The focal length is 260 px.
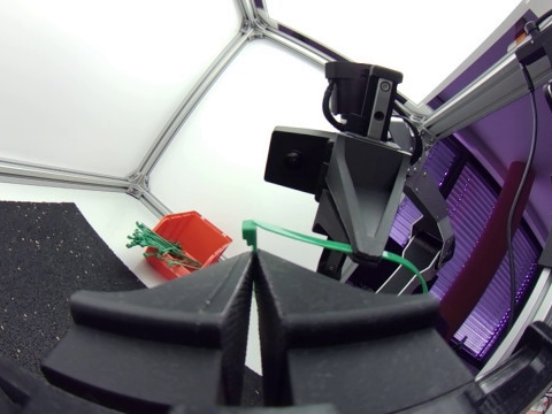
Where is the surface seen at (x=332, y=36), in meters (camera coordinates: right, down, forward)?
(0.181, -0.501, 0.644)

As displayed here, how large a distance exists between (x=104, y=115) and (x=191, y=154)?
0.35 metres

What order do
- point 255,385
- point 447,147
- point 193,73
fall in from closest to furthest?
point 255,385 → point 193,73 → point 447,147

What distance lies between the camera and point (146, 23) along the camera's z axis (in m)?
0.46

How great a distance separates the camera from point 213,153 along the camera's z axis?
2.764 feet

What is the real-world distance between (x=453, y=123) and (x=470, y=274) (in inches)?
77.97

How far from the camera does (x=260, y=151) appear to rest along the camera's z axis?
2.716ft

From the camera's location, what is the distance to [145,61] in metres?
0.55

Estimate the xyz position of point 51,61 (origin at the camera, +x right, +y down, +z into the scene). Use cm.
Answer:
(-44.0, -28.1, 30.8)

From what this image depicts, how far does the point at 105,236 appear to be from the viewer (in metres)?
0.50

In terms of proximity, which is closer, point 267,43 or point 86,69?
point 86,69

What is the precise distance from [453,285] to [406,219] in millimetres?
833

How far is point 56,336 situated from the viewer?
0.686 feet

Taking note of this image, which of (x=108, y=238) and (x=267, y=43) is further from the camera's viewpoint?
(x=267, y=43)

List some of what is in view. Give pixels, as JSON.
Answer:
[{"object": "tie", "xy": [293, 237]}]

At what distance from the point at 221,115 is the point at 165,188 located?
0.32 metres

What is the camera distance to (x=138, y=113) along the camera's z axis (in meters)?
0.67

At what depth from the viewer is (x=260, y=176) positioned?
0.83 meters
